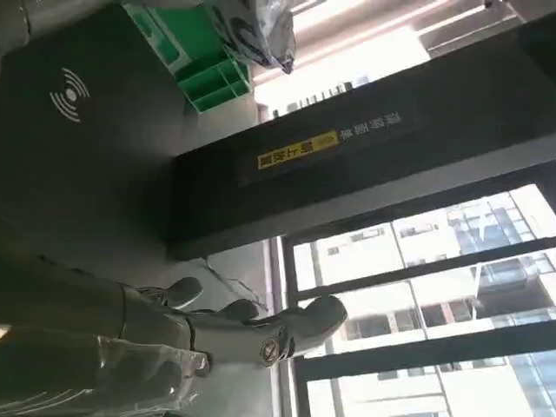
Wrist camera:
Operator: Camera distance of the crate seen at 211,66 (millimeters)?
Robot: 609 millimeters.
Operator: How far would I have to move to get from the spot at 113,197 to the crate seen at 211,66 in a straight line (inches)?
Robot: 13.2 inches.
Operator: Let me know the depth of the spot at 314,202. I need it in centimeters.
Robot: 37.7 centimeters.
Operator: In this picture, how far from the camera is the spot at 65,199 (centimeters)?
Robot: 29.5 centimeters.
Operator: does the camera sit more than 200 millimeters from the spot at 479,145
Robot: Yes.
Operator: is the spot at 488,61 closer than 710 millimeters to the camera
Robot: Yes.
